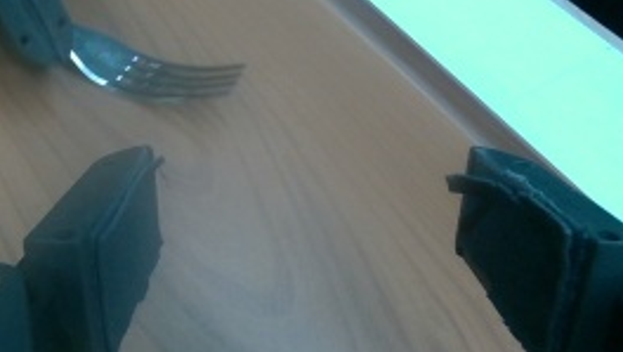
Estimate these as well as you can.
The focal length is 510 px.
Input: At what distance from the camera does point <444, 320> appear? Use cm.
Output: About 16.8 cm.
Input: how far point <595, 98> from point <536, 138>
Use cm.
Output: About 8.7 cm.
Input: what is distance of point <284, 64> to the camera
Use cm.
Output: About 22.0 cm.
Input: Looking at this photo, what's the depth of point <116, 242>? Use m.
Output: About 0.075 m.
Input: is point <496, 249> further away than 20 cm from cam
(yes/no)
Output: No.
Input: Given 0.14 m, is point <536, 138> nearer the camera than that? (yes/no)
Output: No.
